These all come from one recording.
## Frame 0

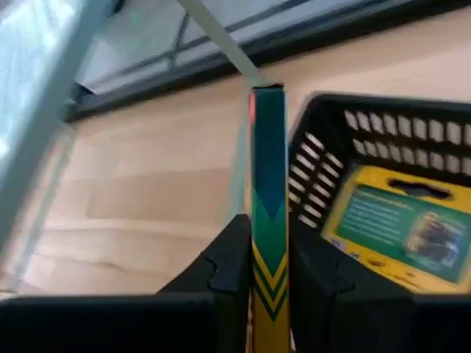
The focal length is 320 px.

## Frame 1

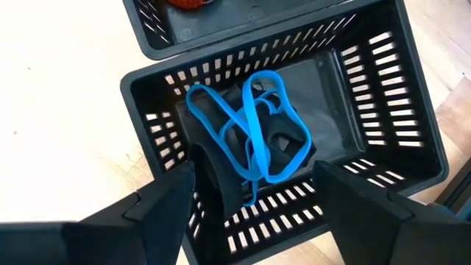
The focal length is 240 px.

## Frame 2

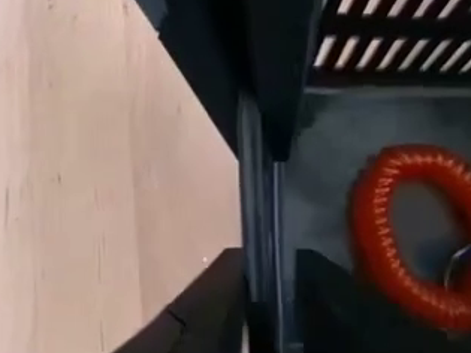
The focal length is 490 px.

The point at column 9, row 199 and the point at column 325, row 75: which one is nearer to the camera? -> The point at column 325, row 75
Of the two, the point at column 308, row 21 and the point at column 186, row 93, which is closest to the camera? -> The point at column 308, row 21
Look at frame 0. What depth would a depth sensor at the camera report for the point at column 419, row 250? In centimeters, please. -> 15.2 centimetres
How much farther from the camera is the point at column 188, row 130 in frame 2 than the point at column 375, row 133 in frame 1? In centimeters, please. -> 7.1 centimetres
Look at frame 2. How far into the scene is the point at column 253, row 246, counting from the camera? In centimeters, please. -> 9.5 centimetres
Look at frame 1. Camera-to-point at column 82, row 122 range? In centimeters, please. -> 16.2 centimetres
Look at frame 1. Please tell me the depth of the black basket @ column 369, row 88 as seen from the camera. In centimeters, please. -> 16.3 centimetres
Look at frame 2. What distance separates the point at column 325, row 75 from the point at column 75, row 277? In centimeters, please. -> 14.3 centimetres
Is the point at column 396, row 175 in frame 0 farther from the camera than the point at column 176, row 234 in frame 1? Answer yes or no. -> Yes
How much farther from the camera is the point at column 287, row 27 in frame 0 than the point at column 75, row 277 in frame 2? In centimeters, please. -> 5.1 centimetres
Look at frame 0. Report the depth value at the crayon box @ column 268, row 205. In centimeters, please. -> 7.8 centimetres
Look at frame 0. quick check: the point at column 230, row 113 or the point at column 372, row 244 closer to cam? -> The point at column 372, row 244
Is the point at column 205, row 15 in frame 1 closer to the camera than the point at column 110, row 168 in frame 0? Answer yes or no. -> Yes
